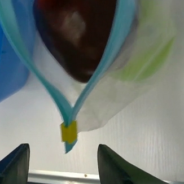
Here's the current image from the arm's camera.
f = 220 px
Measured along the approach axis, the fingertips are short of the yellow slider @ [69, 131] by 1.2 cm.
Compared with the fingertips, the yellow slider @ [69, 131] sits off to the side by 0.4 cm to the right.
